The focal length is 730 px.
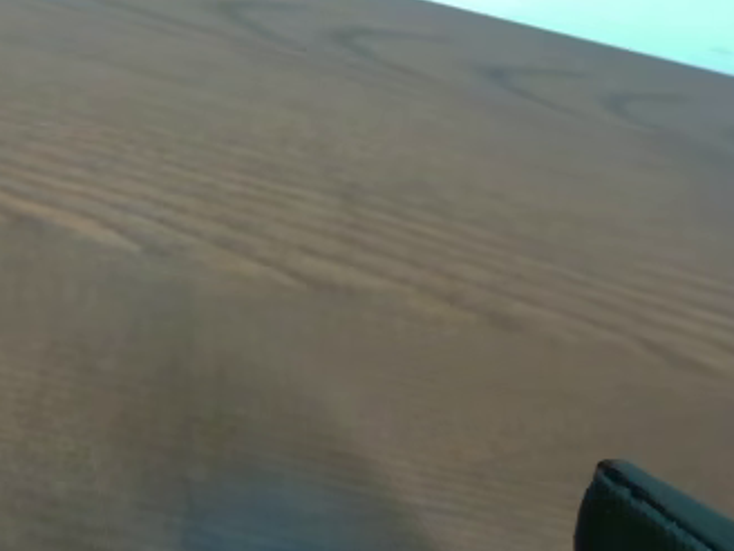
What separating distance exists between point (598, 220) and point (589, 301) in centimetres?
7.6

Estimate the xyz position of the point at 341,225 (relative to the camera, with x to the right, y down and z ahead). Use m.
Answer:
(-0.014, -0.025, 0.369)

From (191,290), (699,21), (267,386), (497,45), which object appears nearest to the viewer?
(267,386)

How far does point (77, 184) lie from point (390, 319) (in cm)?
15.9

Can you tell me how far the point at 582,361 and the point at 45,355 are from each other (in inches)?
9.36

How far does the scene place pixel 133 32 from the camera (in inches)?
17.15

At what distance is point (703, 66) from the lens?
677mm

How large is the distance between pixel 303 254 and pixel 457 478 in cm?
12.2

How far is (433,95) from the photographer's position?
494 mm

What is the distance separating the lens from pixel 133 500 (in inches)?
9.26

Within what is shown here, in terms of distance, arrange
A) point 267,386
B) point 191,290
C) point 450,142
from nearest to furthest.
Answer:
1. point 267,386
2. point 191,290
3. point 450,142

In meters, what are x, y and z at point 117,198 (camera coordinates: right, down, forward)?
(-0.118, -0.036, 0.329)

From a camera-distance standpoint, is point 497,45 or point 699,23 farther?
point 699,23

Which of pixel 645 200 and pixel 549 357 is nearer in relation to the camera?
pixel 549 357

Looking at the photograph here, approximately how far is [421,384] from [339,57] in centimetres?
26.8

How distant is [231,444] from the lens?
0.262 m

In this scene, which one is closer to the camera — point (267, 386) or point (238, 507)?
point (238, 507)

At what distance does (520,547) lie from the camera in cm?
27.6

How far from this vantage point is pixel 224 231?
33.8cm

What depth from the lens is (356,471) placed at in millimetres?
274

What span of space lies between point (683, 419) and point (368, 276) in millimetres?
151

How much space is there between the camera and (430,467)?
28.6 centimetres

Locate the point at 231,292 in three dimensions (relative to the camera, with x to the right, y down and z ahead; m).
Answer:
(-0.059, 0.007, 0.313)
